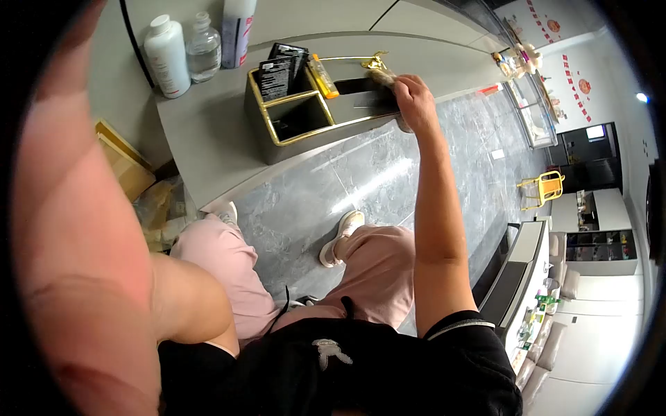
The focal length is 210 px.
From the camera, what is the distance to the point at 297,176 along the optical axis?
82.0cm

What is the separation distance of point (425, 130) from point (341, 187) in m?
0.629

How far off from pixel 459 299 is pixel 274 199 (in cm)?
68.9

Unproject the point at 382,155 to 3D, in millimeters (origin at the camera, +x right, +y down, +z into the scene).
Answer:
(210, -278, 1009)

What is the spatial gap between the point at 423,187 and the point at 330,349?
282 millimetres

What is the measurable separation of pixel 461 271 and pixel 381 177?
772mm

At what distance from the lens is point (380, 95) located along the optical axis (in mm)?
381

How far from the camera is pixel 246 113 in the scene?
0.352m

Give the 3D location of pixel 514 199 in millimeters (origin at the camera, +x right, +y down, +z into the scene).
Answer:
(2253, -168, 2057)

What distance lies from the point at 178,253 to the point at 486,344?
0.421m

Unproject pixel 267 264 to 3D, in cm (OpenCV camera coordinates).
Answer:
(-26.2, 18.9, 73.6)

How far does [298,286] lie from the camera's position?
30.30 inches

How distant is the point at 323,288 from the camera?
83.1 cm

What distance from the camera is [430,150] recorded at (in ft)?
0.986

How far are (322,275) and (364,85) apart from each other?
0.693 metres

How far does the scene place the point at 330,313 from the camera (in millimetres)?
412

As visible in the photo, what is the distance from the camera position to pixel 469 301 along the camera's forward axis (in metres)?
0.235

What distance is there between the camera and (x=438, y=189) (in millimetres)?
303
